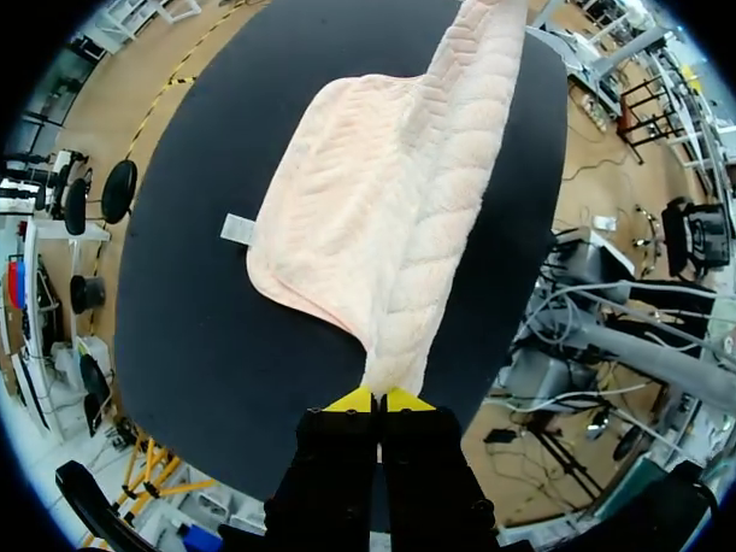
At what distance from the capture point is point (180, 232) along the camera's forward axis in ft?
0.988

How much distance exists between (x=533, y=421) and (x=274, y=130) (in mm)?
1632

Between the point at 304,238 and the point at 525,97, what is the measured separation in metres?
0.436

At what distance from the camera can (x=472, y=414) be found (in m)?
0.323

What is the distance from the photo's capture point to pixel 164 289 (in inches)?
11.93

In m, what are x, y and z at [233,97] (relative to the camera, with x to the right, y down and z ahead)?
(-0.218, -0.290, 0.293)

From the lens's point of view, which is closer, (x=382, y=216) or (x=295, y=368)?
(x=382, y=216)

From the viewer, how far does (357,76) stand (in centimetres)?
29.5

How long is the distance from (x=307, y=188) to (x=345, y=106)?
0.415 ft

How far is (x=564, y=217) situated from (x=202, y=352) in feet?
4.978

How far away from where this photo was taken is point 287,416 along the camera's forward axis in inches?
12.46

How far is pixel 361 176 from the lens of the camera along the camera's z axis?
0.279 meters

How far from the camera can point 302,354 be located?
0.312m

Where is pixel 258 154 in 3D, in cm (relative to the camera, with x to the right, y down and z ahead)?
(-15.0, -16.7, 30.0)

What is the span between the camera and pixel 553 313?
861mm

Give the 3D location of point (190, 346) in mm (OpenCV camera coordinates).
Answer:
(-269, 103, 308)

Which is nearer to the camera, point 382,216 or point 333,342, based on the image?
point 382,216

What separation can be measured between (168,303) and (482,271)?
18.14 inches

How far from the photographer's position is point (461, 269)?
0.311 meters

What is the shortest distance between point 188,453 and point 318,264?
0.470 metres
